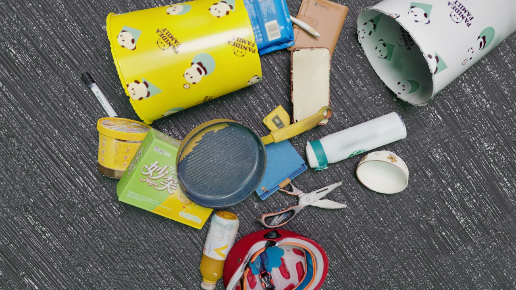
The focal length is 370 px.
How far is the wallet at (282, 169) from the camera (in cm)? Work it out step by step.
Edge pixels: (255, 191), (301, 157)
Real size across the line of sight ≈ 13.5 cm
Size in the image = √((301 - 255)² + (191 - 157)²) = 57 px
Distance = focal length · real size / size in the image = 370 · 13.5 / 57 = 87.6 cm
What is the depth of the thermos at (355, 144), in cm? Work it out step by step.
Edge pixels: (306, 159), (404, 124)
Real size across the line of sight ≈ 23.7 cm
Size in the image = √((404 - 306)² + (159 - 124)²) = 104 px
Distance = focal length · real size / size in the image = 370 · 23.7 / 104 = 84.3 cm
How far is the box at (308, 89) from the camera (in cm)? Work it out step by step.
Edge pixels: (309, 47), (308, 116)
Real size across the line of sight ≈ 15.2 cm
Size in the image = √((309 - 308)² + (116 - 47)²) = 69 px
Distance = focal length · real size / size in the image = 370 · 15.2 / 69 = 81.5 cm
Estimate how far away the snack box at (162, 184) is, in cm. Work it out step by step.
Edge pixels: (127, 167), (213, 210)
Real size across the line of sight ≈ 21.4 cm
Size in the image = √((213 - 127)² + (210 - 167)²) = 96 px
Distance = focal length · real size / size in the image = 370 · 21.4 / 96 = 82.5 cm
